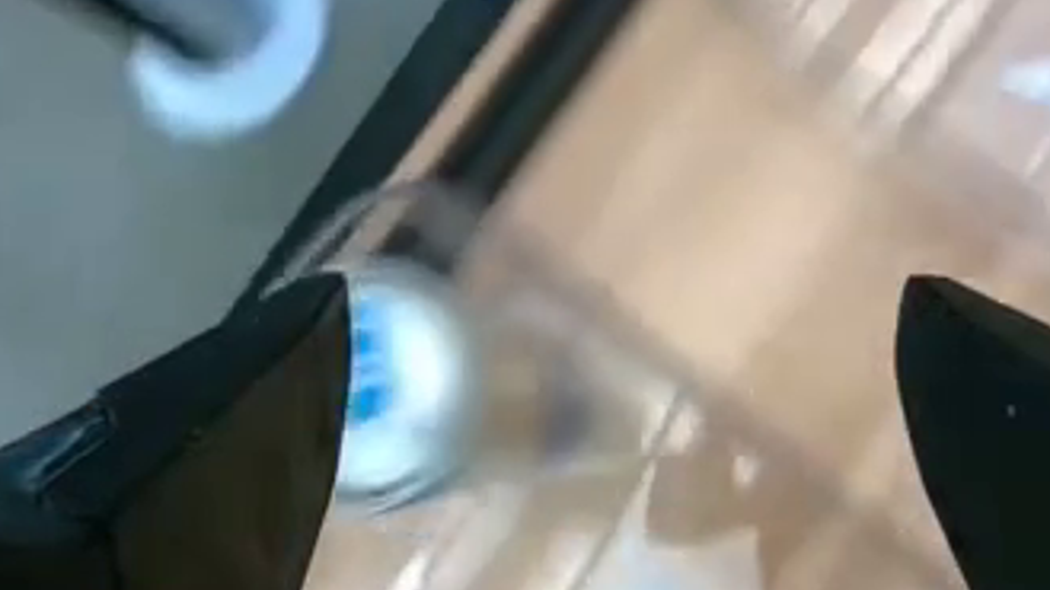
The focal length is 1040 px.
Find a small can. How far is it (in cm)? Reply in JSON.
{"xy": [397, 390], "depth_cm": 34.1}
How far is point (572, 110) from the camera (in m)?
0.361
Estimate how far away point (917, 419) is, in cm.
9.9
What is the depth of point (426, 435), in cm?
34.2
